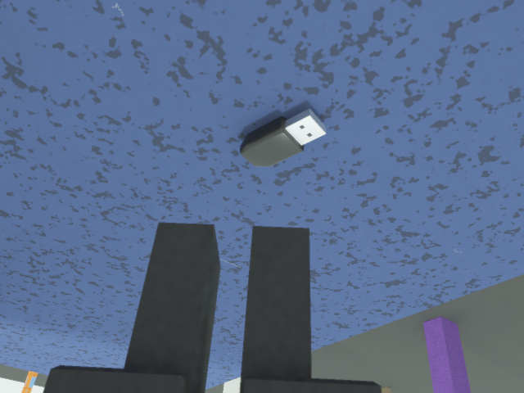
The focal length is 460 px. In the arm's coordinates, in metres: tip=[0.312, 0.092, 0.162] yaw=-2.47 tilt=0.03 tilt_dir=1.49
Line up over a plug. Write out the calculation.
Plug: at (281, 138)
Going straight down, the gripper lands at: (261, 37)
Gap right in the picture ≈ 0.008 m
Gap up in the picture ≈ -0.040 m
Picture right, in the arm's axes = (cos(yaw), sin(yaw)) = (cos(-2.47), sin(-2.47)) = (-0.783, -0.622)
Picture up, in the arm's axes = (-sin(yaw), cos(yaw)) = (0.622, -0.783)
Move = gap right × picture right + gap up × picture up = 0.008 × (-0.783, -0.622) + (-0.040) × (0.622, -0.783) = (-0.031, 0.026) m
New position = tip + move = (0.312, 0.092) + (-0.031, 0.026) = (0.281, 0.118) m
Distance to move = √((-0.031)² + 0.026²) = 0.040 m
Lined up to begin with (within 0.02 m)? 0.040 ≥ 0.02, so no
